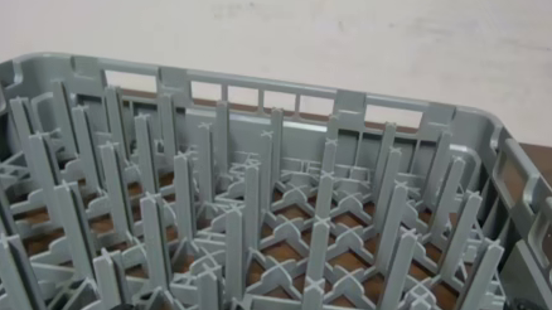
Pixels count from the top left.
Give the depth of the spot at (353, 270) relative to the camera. ~324 mm
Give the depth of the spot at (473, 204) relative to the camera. ~275 mm
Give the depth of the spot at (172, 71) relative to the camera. ~452 mm
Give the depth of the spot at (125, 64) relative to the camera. ~452 mm
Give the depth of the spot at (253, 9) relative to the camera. ~571 mm
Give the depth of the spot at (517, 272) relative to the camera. ~282 mm
